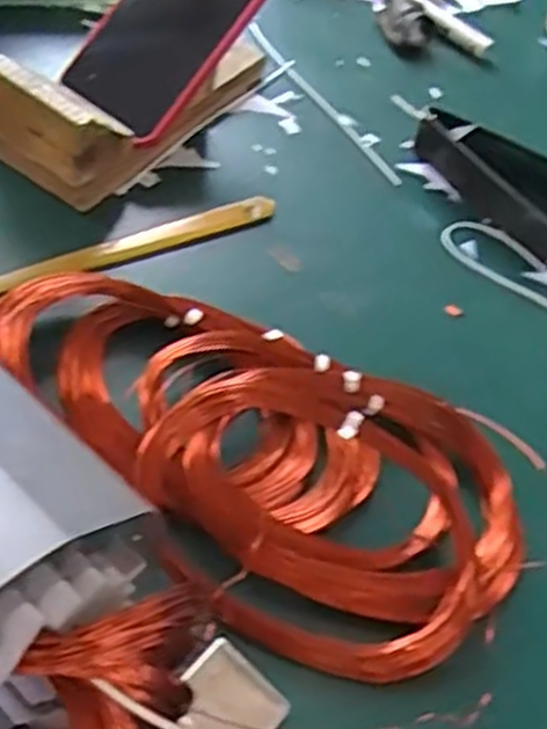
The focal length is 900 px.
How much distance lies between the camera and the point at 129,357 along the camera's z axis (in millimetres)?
479

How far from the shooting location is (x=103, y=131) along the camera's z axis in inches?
20.08

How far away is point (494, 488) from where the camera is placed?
442 mm

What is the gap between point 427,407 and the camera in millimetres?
470

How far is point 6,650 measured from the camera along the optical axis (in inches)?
8.98

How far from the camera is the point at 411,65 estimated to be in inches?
27.55

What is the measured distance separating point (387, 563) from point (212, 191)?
0.266 m

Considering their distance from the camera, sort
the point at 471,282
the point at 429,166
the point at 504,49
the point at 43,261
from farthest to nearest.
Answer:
1. the point at 504,49
2. the point at 429,166
3. the point at 471,282
4. the point at 43,261

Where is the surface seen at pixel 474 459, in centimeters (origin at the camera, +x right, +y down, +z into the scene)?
(9.6, 4.5, 45.4)

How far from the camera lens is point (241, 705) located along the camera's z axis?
361mm

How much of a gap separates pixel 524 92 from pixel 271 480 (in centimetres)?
43.5

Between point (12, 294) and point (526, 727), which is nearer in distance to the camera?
point (526, 727)

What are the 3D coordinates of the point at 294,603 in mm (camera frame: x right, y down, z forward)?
(9, 105, 414)

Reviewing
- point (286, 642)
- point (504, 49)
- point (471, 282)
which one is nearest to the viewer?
point (286, 642)

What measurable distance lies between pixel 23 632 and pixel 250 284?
334 millimetres

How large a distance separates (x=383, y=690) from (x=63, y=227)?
304 millimetres

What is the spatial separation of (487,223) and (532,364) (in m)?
0.113

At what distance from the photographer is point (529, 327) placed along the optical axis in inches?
21.82

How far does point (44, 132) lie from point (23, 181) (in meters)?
0.052

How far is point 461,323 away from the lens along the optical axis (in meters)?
0.547

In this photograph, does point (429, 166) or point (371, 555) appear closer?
point (371, 555)

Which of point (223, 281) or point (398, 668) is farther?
point (223, 281)

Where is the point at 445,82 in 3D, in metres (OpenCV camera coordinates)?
(0.132, -0.218, 0.698)
